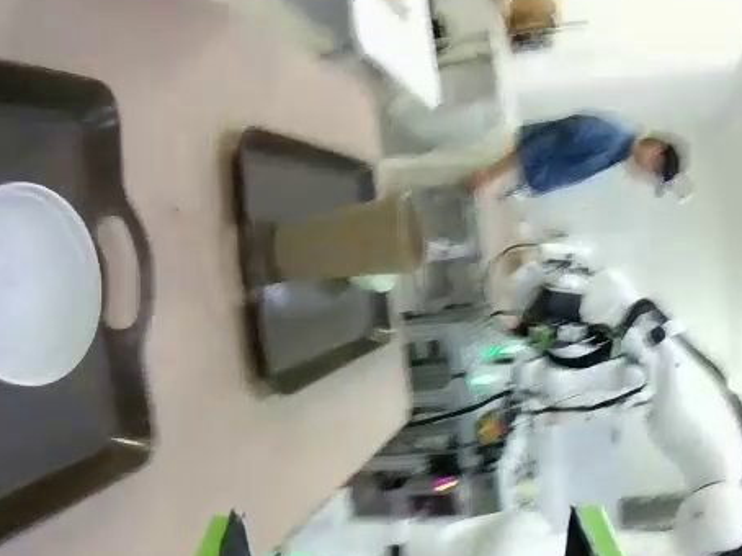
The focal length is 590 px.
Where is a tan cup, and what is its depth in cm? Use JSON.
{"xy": [340, 239], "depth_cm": 59.8}
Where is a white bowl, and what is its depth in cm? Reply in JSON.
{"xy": [20, 285], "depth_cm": 29.1}
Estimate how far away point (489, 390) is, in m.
2.52
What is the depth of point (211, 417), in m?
0.52
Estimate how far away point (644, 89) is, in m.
4.17
